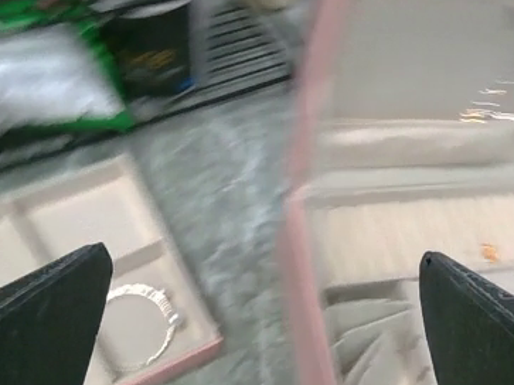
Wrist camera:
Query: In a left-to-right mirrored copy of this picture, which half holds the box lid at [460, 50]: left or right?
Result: left
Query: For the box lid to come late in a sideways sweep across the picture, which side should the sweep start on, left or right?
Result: left
